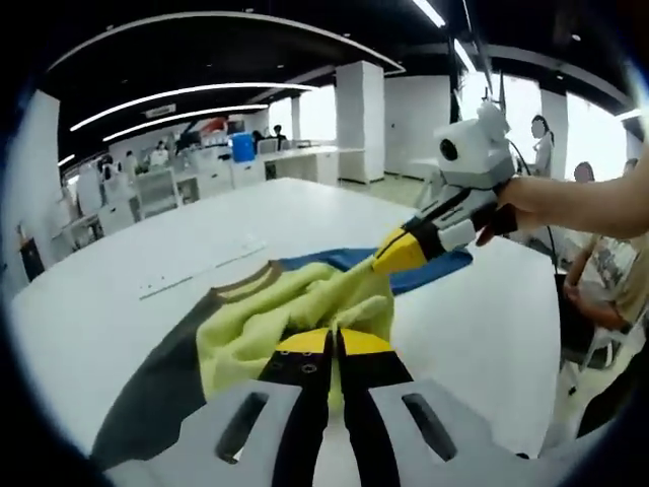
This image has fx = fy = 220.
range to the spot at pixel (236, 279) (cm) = 34
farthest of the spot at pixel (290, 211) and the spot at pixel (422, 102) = spot at pixel (422, 102)
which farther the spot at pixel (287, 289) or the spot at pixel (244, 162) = spot at pixel (244, 162)
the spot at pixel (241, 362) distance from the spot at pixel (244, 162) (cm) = 238
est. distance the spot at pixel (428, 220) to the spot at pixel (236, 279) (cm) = 31
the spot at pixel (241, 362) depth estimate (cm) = 17
